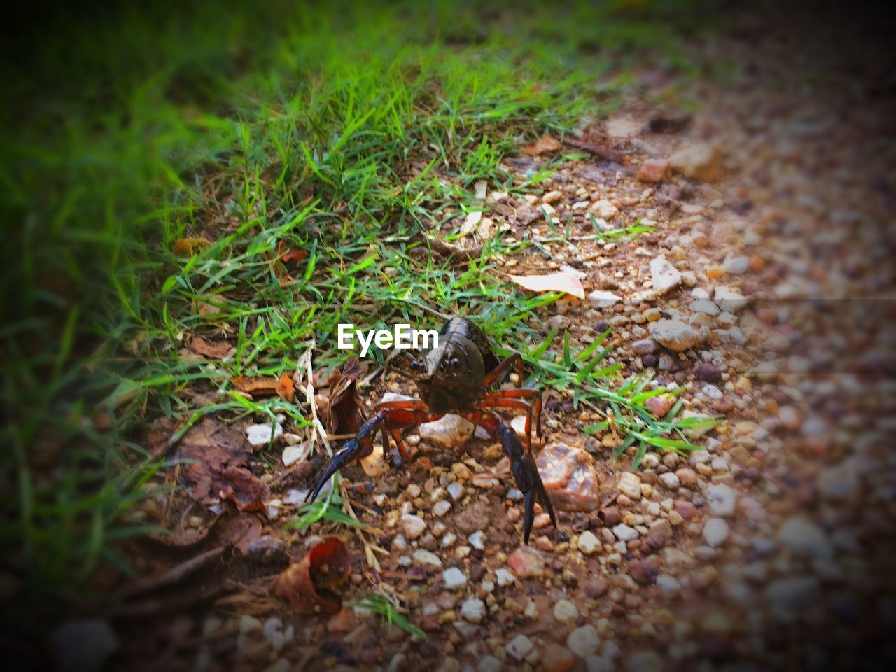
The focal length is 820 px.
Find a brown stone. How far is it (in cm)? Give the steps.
Location: (569, 477)
Edge pixels: (547, 445), (593, 509)
Apparent size = sqrt((593 - 547)**2 + (509 - 445)**2) = 79 px
Actual size ~ 3.0 cm
Depth = focal length * actual size / apparent size = 820 * 3.0 / 79 = 31.1 cm
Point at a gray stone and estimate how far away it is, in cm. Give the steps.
Location: (677, 334)
Edge pixels: (649, 330), (705, 339)
Apparent size = sqrt((705 - 649)**2 + (339 - 330)**2) = 57 px
Actual size ~ 2.4 cm
Depth = focal length * actual size / apparent size = 820 * 2.4 / 57 = 34.5 cm
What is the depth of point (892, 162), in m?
0.31
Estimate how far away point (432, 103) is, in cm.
43.8
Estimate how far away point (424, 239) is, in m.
0.39
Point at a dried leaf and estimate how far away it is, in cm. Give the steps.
Location: (173, 573)
Edge pixels: (123, 596), (225, 549)
Apparent size = sqrt((225 - 123)**2 + (596 - 549)**2) = 112 px
Actual size ~ 3.6 cm
Depth = focal length * actual size / apparent size = 820 * 3.6 / 112 = 26.4 cm
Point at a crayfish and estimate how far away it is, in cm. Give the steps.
Location: (463, 397)
Edge pixels: (379, 403), (540, 414)
Apparent size = sqrt((540 - 379)**2 + (414 - 403)**2) = 161 px
Actual size ~ 6.4 cm
Depth = focal length * actual size / apparent size = 820 * 6.4 / 161 = 32.6 cm
